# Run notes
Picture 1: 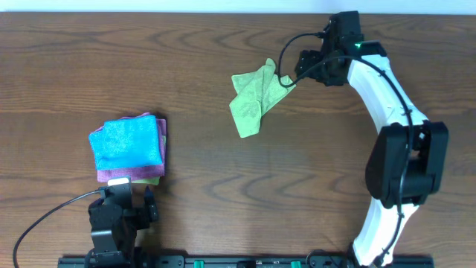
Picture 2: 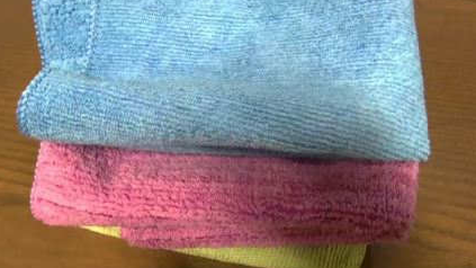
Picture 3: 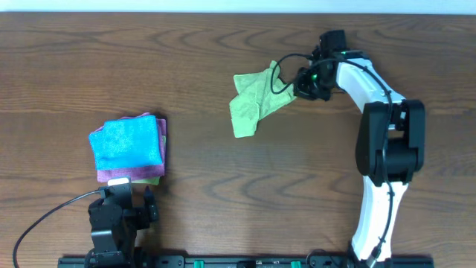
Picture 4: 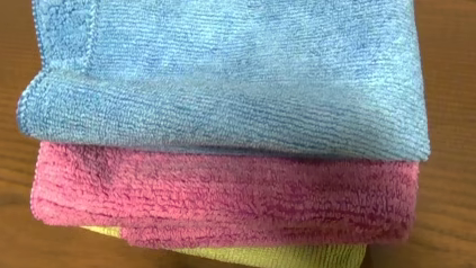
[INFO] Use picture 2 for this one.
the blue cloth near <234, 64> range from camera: 14.3 centimeters
